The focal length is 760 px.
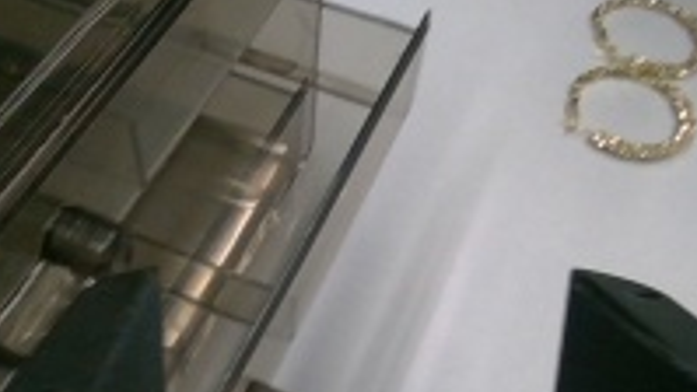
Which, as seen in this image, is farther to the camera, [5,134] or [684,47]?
[684,47]

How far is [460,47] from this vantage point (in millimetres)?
285

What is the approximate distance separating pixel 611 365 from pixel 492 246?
14.6 centimetres

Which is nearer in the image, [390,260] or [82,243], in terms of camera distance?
[82,243]

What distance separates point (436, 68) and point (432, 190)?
0.055 metres

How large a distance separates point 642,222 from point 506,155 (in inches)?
1.85

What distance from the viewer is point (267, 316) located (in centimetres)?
13.2

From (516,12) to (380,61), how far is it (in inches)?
4.81

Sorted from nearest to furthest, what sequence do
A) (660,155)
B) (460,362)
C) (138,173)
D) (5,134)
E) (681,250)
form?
(5,134)
(138,173)
(460,362)
(681,250)
(660,155)

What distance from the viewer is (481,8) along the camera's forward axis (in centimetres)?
29.9

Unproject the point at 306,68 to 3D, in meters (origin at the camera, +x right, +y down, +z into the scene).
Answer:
(-0.011, -0.033, 0.201)

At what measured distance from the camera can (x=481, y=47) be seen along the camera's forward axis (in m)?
0.286

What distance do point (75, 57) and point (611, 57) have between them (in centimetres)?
22.4

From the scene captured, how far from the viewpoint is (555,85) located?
0.278m

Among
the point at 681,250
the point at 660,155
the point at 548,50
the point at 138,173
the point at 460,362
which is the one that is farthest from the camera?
the point at 548,50

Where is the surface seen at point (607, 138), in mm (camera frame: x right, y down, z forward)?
(85, -18, 261)

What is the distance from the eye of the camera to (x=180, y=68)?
0.136 meters

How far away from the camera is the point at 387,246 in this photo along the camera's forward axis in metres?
0.228

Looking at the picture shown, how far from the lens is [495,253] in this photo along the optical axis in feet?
0.755

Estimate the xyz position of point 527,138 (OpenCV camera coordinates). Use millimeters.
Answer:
(59, -19, 261)

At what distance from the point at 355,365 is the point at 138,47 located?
0.372 ft

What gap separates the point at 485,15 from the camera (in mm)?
297

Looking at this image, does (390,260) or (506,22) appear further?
(506,22)
